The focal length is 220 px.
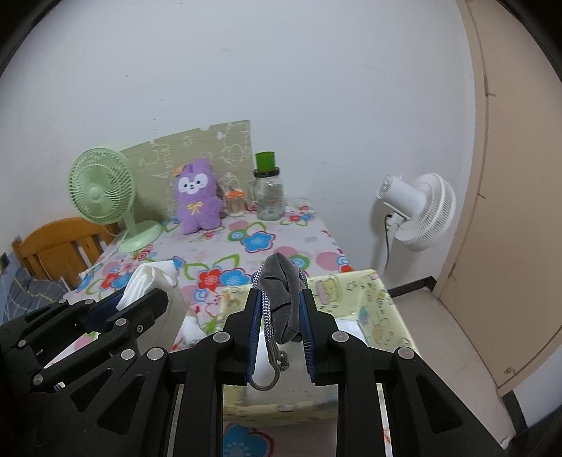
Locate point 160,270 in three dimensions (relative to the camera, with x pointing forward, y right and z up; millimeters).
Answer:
(135, -83, -21)

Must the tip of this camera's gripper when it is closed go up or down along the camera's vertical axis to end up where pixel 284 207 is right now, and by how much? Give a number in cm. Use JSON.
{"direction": "up", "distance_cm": 13.0}

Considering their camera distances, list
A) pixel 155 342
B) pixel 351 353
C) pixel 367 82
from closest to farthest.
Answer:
1. pixel 351 353
2. pixel 155 342
3. pixel 367 82

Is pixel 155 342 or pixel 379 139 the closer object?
pixel 155 342

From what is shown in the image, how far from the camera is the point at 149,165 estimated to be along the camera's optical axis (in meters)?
0.591

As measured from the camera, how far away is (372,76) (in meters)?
0.528

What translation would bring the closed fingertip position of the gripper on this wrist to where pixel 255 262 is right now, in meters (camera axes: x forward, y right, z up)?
(0.325, -0.051, -0.008)

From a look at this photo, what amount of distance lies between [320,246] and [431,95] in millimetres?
801

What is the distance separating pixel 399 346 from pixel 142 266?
0.241 meters

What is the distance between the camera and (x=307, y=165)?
2.238 ft

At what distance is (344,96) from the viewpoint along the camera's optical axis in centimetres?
56.7

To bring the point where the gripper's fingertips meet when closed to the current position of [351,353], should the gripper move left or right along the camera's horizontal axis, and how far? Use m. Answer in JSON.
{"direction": "right", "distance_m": 0.025}

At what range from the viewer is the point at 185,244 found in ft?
1.769

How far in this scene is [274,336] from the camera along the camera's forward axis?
11.7 centimetres

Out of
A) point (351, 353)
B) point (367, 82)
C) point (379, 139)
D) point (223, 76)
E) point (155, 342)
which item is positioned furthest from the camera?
point (379, 139)

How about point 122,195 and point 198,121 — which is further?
point 198,121

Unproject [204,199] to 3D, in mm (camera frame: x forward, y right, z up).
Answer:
(569, -207, 116)

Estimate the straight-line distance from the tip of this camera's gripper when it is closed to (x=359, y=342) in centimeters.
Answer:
6.4

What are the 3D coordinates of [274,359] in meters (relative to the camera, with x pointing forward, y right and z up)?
(0.114, -0.003, -0.070)

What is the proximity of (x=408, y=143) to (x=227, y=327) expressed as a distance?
88.9cm

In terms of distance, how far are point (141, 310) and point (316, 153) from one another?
0.679m

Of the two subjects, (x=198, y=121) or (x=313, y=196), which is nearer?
(x=198, y=121)

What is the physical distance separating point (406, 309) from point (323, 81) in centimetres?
124.8

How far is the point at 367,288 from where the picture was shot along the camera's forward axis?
0.266 m

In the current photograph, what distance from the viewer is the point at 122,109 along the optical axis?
46.5 cm

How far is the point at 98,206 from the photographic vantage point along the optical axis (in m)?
0.405

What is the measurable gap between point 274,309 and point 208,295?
29.9 centimetres
